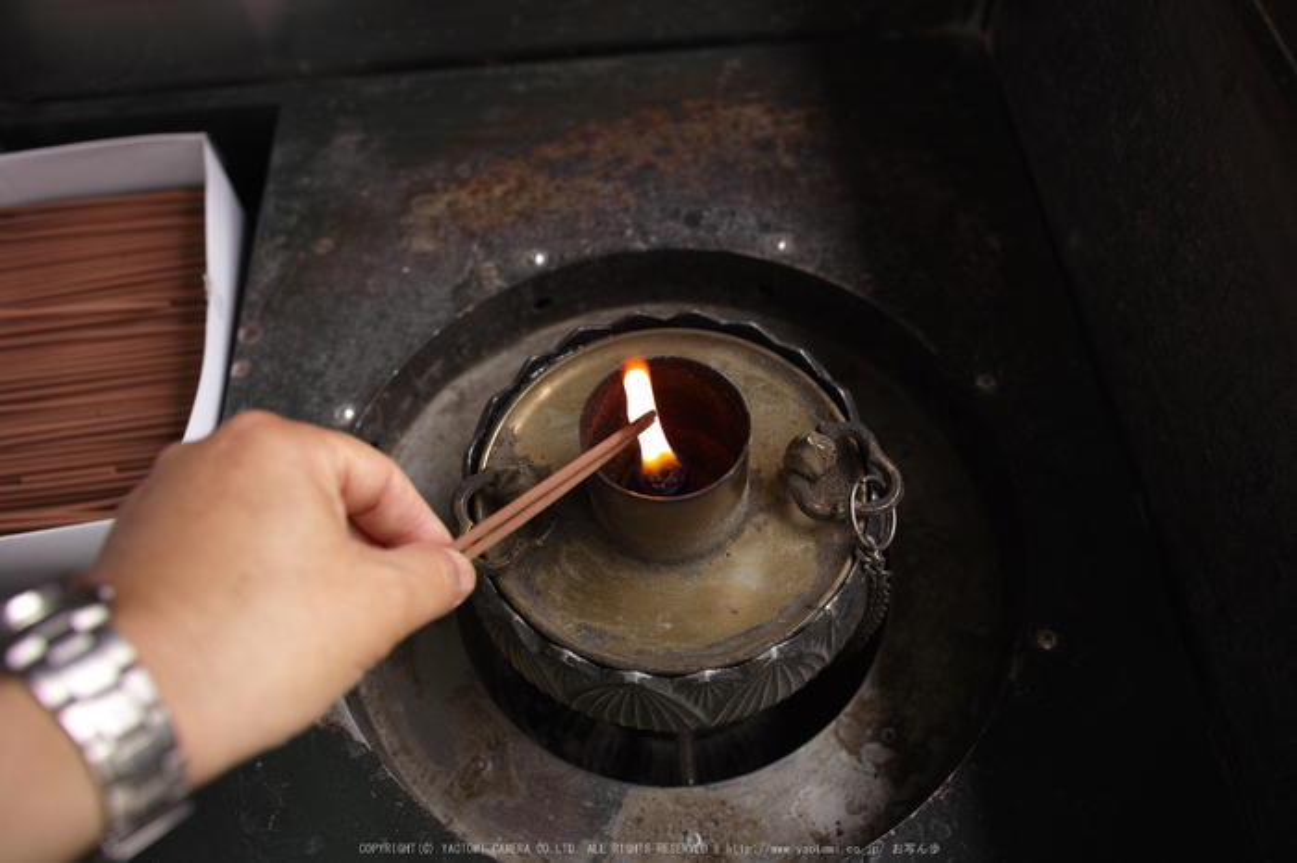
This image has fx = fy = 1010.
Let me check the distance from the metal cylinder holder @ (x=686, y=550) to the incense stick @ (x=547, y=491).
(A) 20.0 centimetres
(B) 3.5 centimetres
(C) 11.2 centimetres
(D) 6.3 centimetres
(D) 6.3 centimetres
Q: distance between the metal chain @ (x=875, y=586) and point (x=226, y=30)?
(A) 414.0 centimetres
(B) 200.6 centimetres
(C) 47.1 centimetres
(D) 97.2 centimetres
(C) 47.1 centimetres
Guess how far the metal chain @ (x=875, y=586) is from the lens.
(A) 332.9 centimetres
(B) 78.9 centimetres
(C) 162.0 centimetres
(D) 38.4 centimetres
(D) 38.4 centimetres
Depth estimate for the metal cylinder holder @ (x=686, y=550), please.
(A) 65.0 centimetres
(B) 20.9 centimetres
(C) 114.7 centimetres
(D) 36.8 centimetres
(D) 36.8 centimetres
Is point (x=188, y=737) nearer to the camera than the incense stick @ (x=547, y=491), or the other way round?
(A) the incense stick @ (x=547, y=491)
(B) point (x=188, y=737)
(B) point (x=188, y=737)
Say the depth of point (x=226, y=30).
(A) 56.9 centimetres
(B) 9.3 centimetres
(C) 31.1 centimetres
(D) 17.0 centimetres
(A) 56.9 centimetres
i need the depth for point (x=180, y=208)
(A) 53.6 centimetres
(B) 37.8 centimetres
(A) 53.6 centimetres
